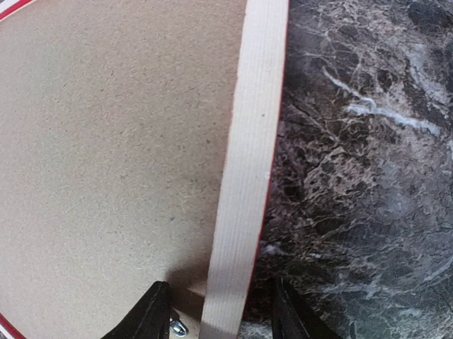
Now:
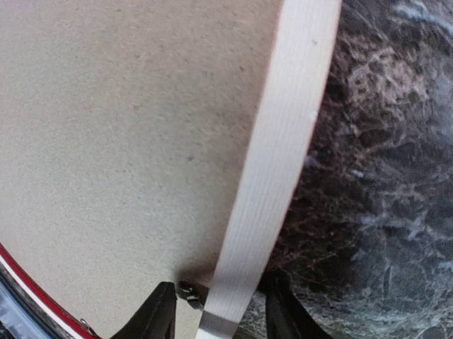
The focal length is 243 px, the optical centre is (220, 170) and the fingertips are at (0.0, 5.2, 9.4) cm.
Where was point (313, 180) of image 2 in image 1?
[278, 264]
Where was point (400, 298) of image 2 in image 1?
out of view
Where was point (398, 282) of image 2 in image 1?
[364, 333]
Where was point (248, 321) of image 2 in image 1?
out of view
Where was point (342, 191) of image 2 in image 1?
[303, 270]
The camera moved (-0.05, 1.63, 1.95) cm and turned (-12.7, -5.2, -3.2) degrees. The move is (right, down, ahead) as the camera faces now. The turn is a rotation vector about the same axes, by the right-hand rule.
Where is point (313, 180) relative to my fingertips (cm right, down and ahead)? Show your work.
Match in image 1: (278, 264)
Lens distortion: too large to triangulate
Estimated depth ≈ 8.0 cm
Right of the camera ≈ 3.3 cm
Down from the camera ≈ 0.4 cm
Offset = (right, down, depth) - fingertips = (3.3, 0.4, 8.0) - (0.0, 5.2, 9.4) = (3.3, -4.8, -1.4) cm
Between the fingers? no
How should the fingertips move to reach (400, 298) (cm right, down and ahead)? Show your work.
Match in image 1: out of view, so can't triangulate
Estimated depth ≈ 7.6 cm
Right of the camera ≈ 8.0 cm
Down from the camera ≈ 5.7 cm
Offset = (right, down, depth) - fingertips = (8.0, 5.7, 7.6) - (0.0, 5.2, 9.4) = (8.0, 0.5, -1.8) cm
Between the fingers? no
